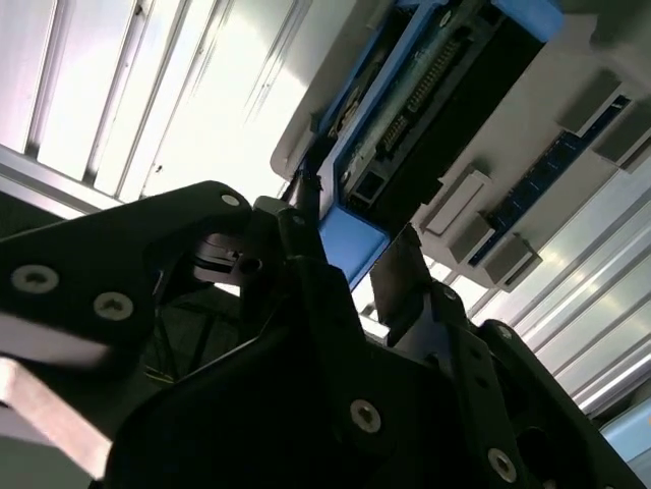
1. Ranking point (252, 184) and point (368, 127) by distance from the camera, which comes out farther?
point (252, 184)
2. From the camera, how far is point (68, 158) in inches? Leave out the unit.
11.0
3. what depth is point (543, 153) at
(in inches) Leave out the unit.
10.6
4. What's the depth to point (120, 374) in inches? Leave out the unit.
2.5
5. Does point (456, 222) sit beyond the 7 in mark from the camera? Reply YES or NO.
YES
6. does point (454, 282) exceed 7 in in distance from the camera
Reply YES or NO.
YES
